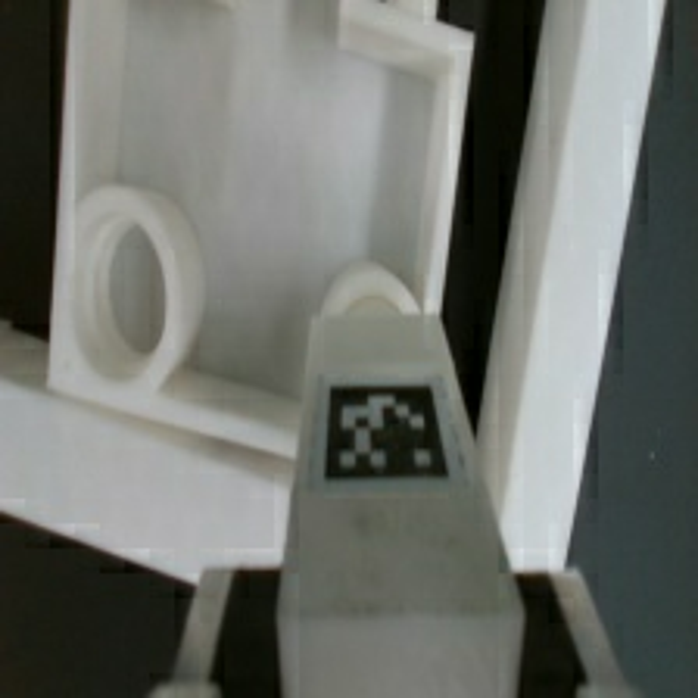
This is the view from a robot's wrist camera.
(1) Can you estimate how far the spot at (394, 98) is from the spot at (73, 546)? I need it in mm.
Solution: Roughly 131 millimeters
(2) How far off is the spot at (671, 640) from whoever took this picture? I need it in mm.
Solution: Roughly 176 millimeters
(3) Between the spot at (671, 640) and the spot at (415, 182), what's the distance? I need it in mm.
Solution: Roughly 131 millimeters
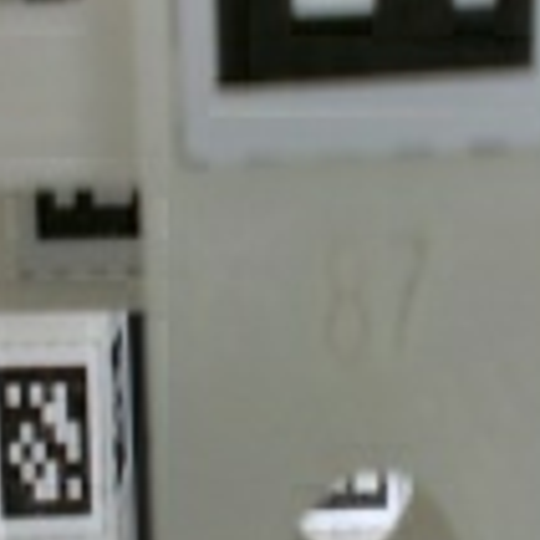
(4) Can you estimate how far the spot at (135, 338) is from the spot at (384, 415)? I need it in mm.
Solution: Roughly 153 millimeters
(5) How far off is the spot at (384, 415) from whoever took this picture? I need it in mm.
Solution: Roughly 61 millimeters
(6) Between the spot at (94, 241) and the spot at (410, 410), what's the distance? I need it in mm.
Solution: Roughly 55 millimeters
